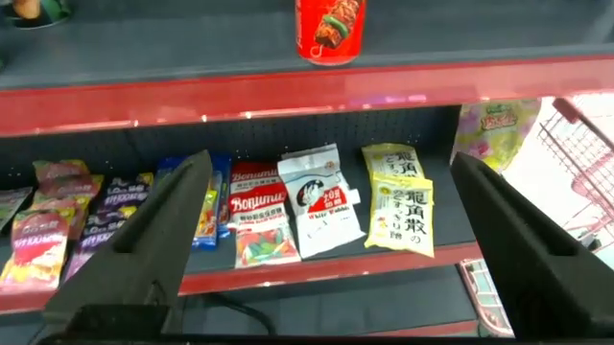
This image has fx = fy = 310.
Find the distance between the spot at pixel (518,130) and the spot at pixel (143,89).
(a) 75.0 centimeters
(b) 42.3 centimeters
(a)
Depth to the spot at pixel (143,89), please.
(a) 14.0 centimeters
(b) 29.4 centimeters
(b)
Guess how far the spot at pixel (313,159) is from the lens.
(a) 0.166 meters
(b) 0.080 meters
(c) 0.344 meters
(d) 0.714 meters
(d)
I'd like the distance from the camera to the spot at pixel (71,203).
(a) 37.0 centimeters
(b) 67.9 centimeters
(b)
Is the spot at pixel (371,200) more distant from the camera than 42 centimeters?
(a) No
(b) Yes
(b)
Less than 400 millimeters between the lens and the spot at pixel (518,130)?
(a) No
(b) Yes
(a)
